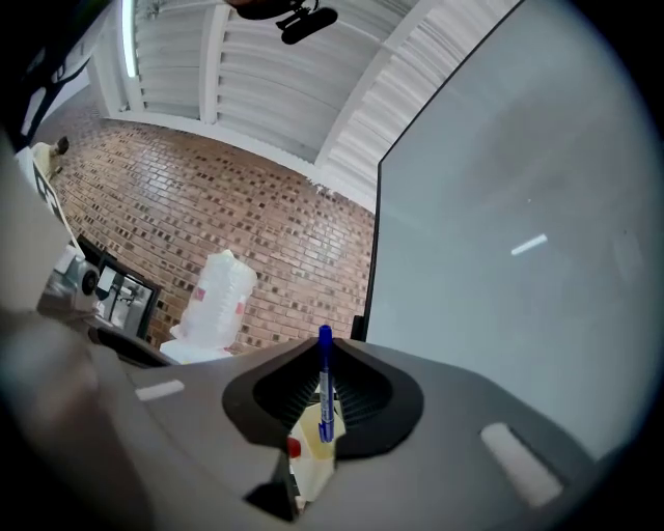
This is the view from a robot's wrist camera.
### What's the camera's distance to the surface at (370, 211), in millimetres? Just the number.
1784

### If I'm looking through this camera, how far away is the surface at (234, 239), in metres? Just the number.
1.014

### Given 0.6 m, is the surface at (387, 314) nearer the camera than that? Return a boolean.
true

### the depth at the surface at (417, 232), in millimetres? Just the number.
254

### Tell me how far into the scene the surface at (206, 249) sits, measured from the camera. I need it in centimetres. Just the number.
90.3

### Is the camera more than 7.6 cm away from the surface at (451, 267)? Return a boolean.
true

